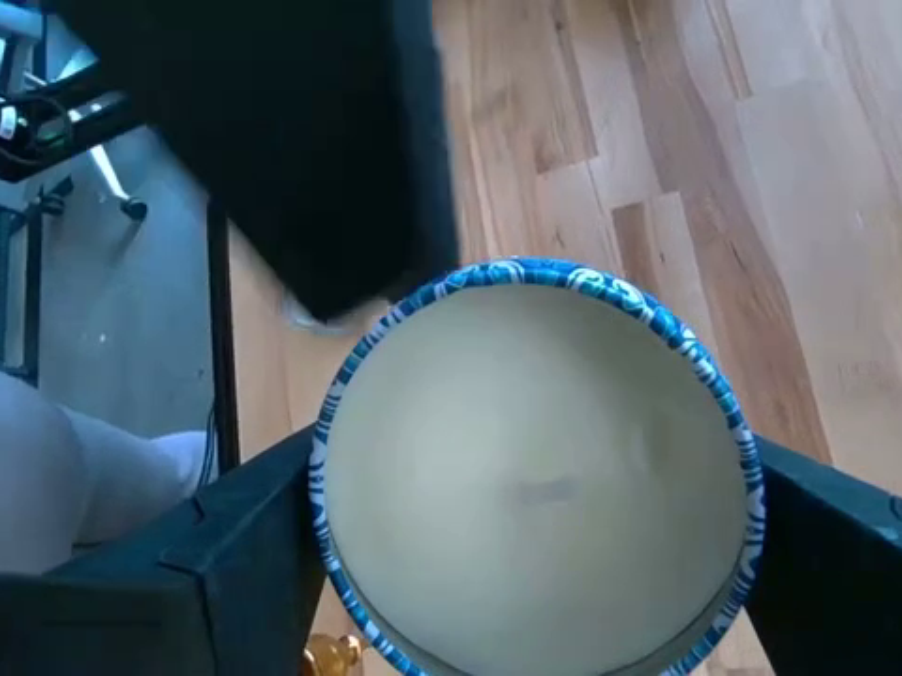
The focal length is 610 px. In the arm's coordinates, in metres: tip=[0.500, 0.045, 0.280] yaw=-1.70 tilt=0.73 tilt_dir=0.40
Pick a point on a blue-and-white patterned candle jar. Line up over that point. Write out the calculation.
Blue-and-white patterned candle jar: at (532, 491)
Going straight down, the gripper lands at: (533, 443)
Error right in the image ≈ 0.005 m
Error up in the image ≈ -0.008 m
Image right, in the arm's axes = (cos(yaw), sin(yaw)) = (cos(-1.70), sin(-1.70)) = (-0.129, -0.992)
Image up, in the arm's axes = (-sin(yaw), cos(yaw)) = (0.992, -0.129)
Move = error right · image right + error up · image up = 0.005 · (-0.129, -0.992) + (-0.008) · (0.992, -0.129) = (-0.009, -0.004) m
Target = tip + move = (0.500, 0.045) + (-0.009, -0.004) = (0.491, 0.041) m
Length of the move = √((-0.009)² + (-0.004)²) = 0.010 m
Lined up already (within 0.02 m)? 0.010 < 0.02, so yes
